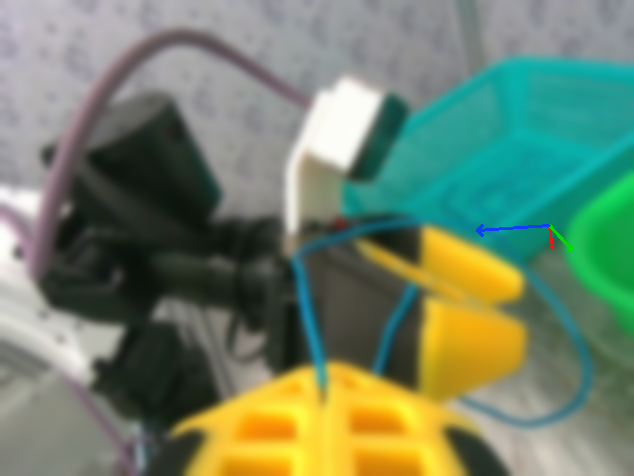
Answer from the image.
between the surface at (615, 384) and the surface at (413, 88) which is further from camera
the surface at (413, 88)
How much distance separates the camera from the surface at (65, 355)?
34 cm
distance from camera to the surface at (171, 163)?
18 cm
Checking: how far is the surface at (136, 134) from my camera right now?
16 cm
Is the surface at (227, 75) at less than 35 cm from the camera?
no
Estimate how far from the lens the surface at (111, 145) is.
16 cm
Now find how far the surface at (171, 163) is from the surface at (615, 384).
37 cm
